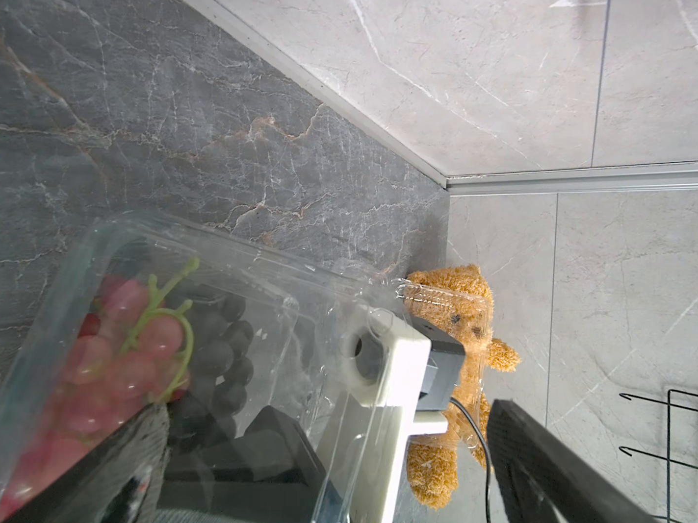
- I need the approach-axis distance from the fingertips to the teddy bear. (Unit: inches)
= 12.0
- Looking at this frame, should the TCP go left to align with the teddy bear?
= no
